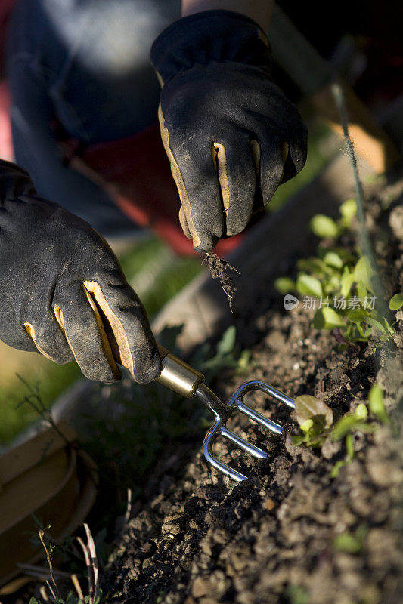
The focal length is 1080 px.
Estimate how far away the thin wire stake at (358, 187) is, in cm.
83.3
